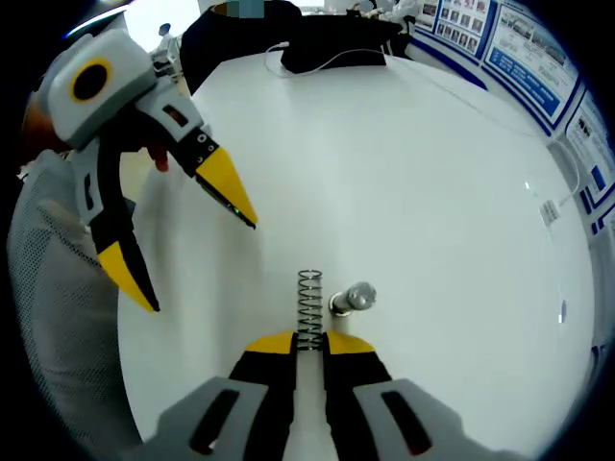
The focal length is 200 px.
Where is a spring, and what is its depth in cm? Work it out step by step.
Location: (310, 288)
Endpoints: (298, 310), (321, 310)
Size in pixels = 321 - 298 = 23 px
True size ~ 1.5 cm
Depth = focal length * true size / size in pixels = 200 * 1.5 / 23 = 13.0 cm
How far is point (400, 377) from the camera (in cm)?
10.7
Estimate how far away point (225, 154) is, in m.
0.098
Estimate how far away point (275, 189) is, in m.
0.167
